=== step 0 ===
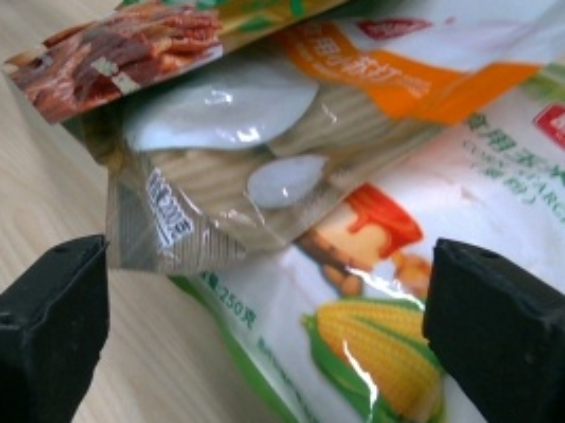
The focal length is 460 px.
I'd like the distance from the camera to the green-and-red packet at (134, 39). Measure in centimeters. It's about 21.6 cm away.
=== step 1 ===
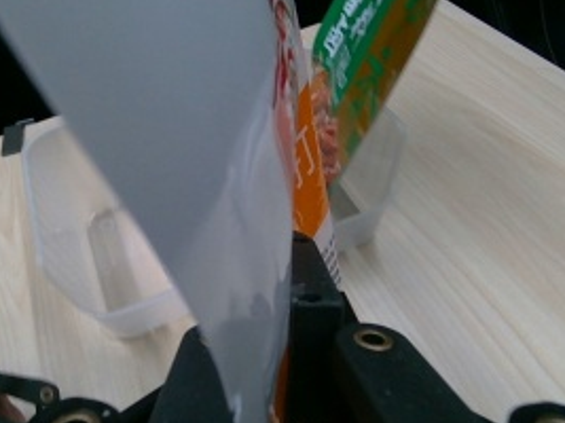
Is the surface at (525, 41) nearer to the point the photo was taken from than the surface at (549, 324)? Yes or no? no
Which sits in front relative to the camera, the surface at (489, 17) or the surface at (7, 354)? The closer one is the surface at (7, 354).
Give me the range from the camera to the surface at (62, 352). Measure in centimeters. Roughly 30.3 cm.
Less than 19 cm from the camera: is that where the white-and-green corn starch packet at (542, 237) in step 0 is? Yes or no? yes
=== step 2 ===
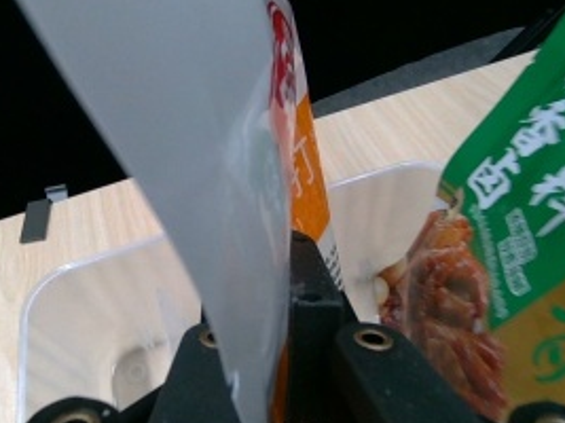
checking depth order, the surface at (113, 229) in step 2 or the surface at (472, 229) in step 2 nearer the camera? The surface at (472, 229) in step 2 is closer to the camera.
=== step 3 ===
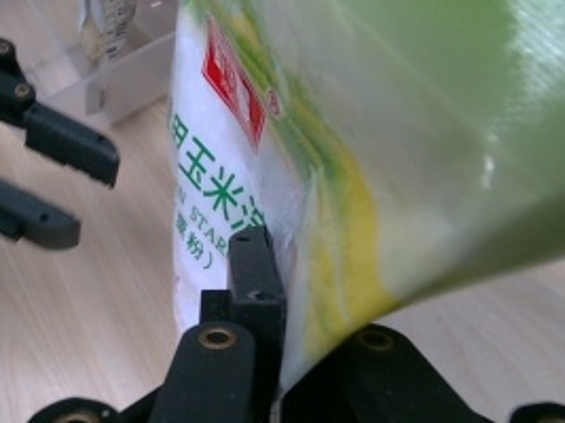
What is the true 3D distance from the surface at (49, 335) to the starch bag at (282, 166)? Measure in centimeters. 21.0 cm or so.
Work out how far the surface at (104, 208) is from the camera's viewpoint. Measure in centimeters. The depth is 28.9 cm.
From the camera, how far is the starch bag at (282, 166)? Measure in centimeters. Estimated at 9.4 cm.
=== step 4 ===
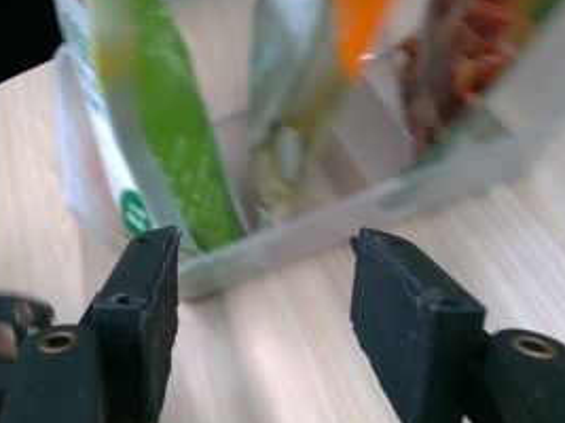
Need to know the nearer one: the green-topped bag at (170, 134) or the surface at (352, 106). That's the green-topped bag at (170, 134).
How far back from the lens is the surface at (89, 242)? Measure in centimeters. About 28.6 cm from the camera.
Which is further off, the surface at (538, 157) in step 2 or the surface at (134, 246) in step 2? The surface at (134, 246) in step 2 is deeper.
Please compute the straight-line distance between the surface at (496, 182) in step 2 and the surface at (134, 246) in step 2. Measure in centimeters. I'd say 17.4 cm.
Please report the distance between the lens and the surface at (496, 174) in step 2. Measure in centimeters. Approximately 21.6 cm.
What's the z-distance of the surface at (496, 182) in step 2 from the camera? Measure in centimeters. It's roughly 21.5 cm from the lens.
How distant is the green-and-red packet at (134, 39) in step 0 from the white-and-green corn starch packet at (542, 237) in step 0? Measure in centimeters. Straight line: 18.6 cm.
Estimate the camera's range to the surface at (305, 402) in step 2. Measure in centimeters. 7.8 cm from the camera.
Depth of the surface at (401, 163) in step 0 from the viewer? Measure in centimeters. Roughly 16.3 cm.
